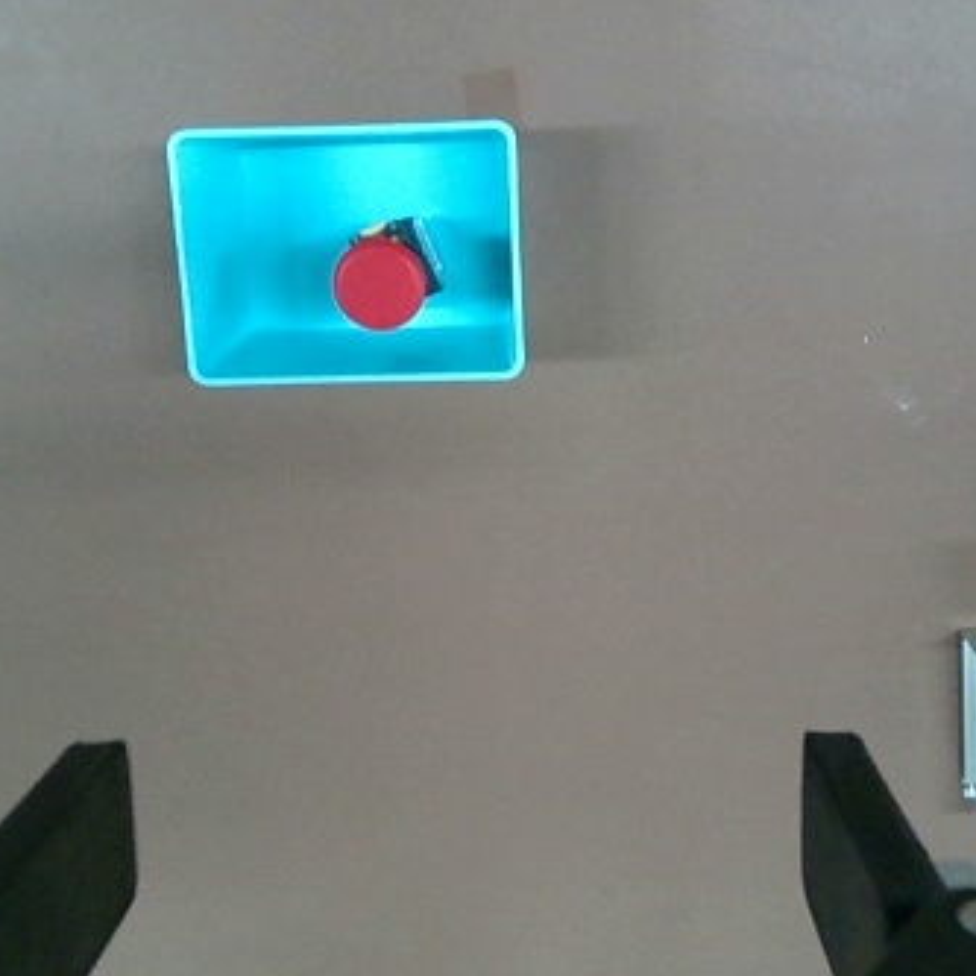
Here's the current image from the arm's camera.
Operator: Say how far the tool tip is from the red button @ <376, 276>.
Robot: 32.0 cm
